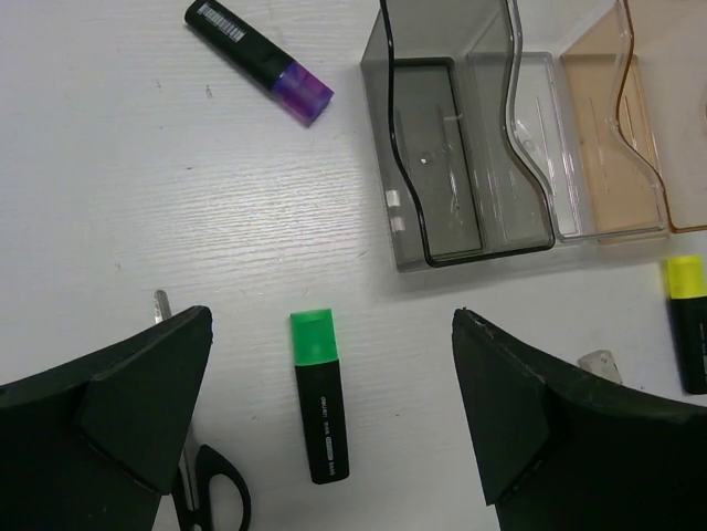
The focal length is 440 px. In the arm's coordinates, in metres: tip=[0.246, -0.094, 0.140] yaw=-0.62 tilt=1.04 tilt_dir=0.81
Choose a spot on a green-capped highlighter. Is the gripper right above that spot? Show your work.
Green-capped highlighter: at (318, 389)
Spot straight below the gripper: (292, 323)
Offset right in the image: about 0.016 m
Offset up in the image: about -0.039 m
Image right, in the arm's axes = (cos(yaw), sin(yaw)) = (cos(-0.62), sin(-0.62)) = (0.814, -0.581)
Image up, in the arm's axes = (-sin(yaw), cos(yaw)) = (0.581, 0.814)
Move = offset right * image right + offset up * image up = 0.016 * (0.814, -0.581) + (-0.039) * (0.581, 0.814) = (-0.010, -0.041) m
Target = tip + move = (0.246, -0.094) + (-0.010, -0.041) = (0.236, -0.135) m
Distance to move = sqrt((-0.010)^2 + (-0.041)^2) = 0.042 m
Lined up (within 0.02 m)? 0.042 >= 0.02, so no
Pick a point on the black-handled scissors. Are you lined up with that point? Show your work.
Black-handled scissors: at (199, 487)
Spot straight below the gripper: (292, 323)
Offset right in the image: about -0.052 m
Offset up in the image: about -0.095 m
Image right, in the arm's axes = (cos(yaw), sin(yaw)) = (cos(-0.62), sin(-0.62)) = (0.814, -0.581)
Image up, in the arm's axes = (-sin(yaw), cos(yaw)) = (0.581, 0.814)
Move = offset right * image right + offset up * image up = -0.052 * (0.814, -0.581) + (-0.095) * (0.581, 0.814) = (-0.098, -0.047) m
Target = tip + move = (0.246, -0.094) + (-0.098, -0.047) = (0.148, -0.141) m
Distance to move = sqrt((-0.098)^2 + (-0.047)^2) = 0.109 m
Lined up (within 0.02 m)? 0.109 >= 0.02, so no
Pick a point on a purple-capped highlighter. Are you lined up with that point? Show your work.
Purple-capped highlighter: at (260, 58)
Spot straight below the gripper: (292, 323)
Offset right in the image: about -0.025 m
Offset up in the image: about 0.168 m
Image right, in the arm's axes = (cos(yaw), sin(yaw)) = (cos(-0.62), sin(-0.62)) = (0.814, -0.581)
Image up, in the arm's axes = (-sin(yaw), cos(yaw)) = (0.581, 0.814)
Move = offset right * image right + offset up * image up = -0.025 * (0.814, -0.581) + 0.168 * (0.581, 0.814) = (0.077, 0.151) m
Target = tip + move = (0.246, -0.094) + (0.077, 0.151) = (0.323, 0.057) m
Distance to move = sqrt(0.077^2 + 0.151^2) = 0.169 m
Lined up (within 0.02 m)? 0.169 >= 0.02, so no
